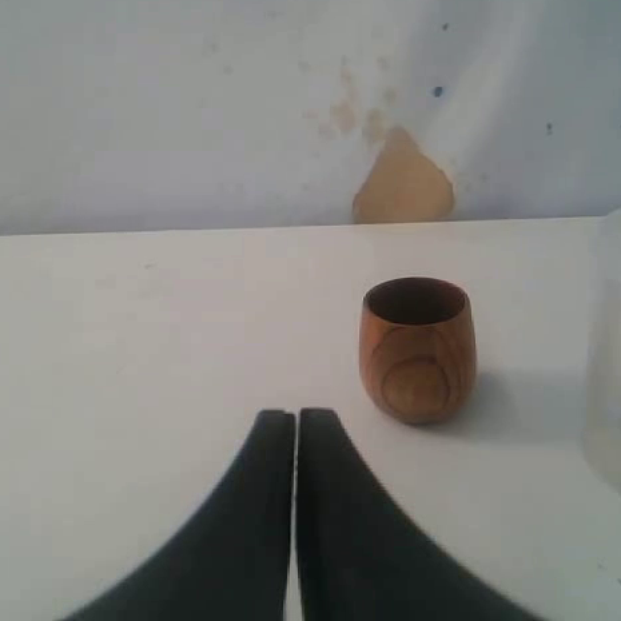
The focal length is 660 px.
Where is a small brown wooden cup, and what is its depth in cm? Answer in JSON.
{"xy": [418, 347], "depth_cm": 38.8}
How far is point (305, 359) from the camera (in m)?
0.506
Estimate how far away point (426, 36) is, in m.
0.682
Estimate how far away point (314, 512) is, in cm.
8.7
